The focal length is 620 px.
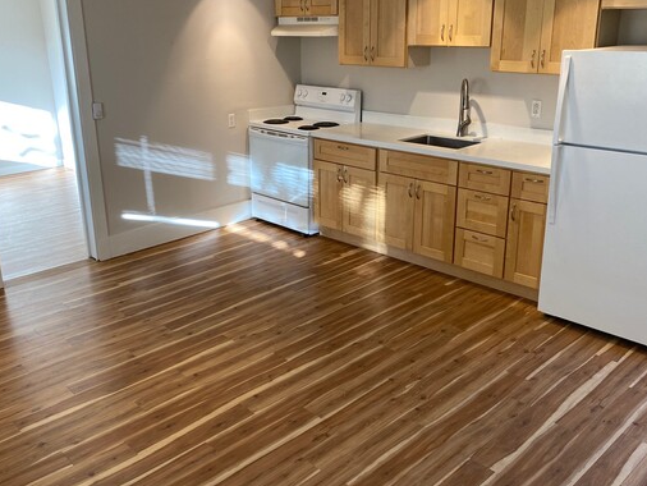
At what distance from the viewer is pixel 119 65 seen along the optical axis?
4.61 metres

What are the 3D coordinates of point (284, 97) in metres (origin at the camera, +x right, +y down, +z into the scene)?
(-0.37, -1.37, 5.80)

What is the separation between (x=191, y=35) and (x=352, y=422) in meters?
3.48

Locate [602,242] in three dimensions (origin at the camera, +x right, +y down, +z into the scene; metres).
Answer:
(1.54, 0.00, 3.48)

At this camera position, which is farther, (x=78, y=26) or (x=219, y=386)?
(x=78, y=26)

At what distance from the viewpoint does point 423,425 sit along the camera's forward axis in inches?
113

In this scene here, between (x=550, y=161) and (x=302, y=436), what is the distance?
2.25m

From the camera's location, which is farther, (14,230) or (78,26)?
(14,230)

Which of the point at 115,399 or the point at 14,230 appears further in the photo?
the point at 14,230

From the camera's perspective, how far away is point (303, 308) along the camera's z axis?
13.2ft

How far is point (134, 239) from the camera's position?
502 cm

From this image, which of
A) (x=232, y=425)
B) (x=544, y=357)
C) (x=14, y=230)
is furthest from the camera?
(x=14, y=230)

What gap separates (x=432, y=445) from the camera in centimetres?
274

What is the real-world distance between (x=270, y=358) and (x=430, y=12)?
267 centimetres

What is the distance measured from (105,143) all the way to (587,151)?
11.0ft

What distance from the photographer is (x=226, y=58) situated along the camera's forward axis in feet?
17.2

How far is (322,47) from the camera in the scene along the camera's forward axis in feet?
18.3

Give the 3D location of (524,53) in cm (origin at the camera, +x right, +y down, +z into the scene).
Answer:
(127, -120, 394)

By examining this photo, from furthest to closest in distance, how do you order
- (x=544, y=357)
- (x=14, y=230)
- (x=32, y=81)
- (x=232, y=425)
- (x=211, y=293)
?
1. (x=32, y=81)
2. (x=14, y=230)
3. (x=211, y=293)
4. (x=544, y=357)
5. (x=232, y=425)

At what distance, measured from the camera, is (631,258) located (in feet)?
11.1

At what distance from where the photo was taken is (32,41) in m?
7.32

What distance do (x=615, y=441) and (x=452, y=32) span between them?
2.79 meters

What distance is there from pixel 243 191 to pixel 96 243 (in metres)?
1.48
